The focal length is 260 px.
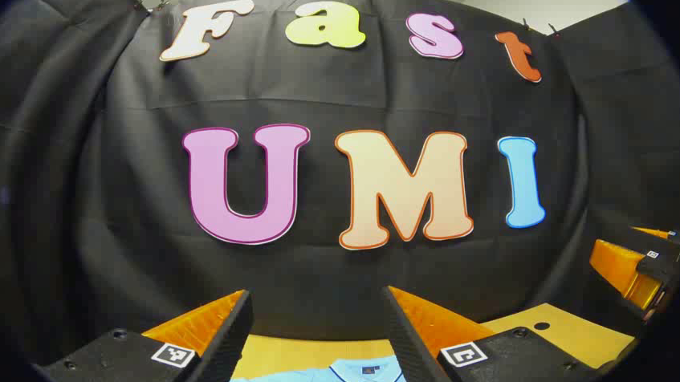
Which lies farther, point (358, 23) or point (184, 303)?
point (358, 23)

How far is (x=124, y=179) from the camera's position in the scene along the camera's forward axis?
0.532 meters

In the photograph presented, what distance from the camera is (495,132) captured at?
1.955 feet

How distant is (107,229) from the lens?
0.506 meters

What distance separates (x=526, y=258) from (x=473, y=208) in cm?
27.2

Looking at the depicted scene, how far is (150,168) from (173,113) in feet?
0.602

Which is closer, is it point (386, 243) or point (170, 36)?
point (386, 243)

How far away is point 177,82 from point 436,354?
845 millimetres

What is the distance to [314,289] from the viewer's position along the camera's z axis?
1.814ft

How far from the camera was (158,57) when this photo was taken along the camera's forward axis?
59.7cm

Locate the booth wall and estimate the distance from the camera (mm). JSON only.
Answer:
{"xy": [319, 98], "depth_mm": 597}

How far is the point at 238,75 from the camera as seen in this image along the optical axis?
598mm

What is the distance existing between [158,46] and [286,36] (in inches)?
19.21

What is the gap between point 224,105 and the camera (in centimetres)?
57.9

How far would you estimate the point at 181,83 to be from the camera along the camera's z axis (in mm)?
584

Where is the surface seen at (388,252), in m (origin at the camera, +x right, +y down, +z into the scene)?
(0.112, 0.157, 0.559)

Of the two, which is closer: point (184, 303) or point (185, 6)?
point (184, 303)

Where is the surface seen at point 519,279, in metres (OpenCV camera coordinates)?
(0.533, 0.297, 0.574)
